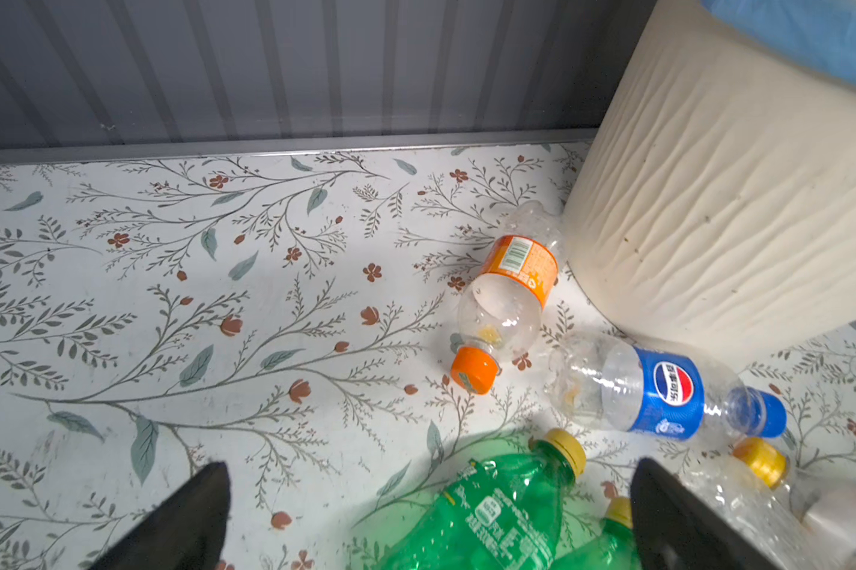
What offset, measured in the gripper's frame, separates the fingertips from the green bottle at (x=473, y=559)? Answer: right 2.6 centimeters, down 14.6 centimeters, forward 6.3 centimeters
Sideways adjustment for the orange cap at (x=473, y=366)? Answer: right 3.3 centimeters
Compute the distance along the gripper's forward axis from the finger tips to the orange cap at (x=473, y=366). Answer: around 14.9 centimeters
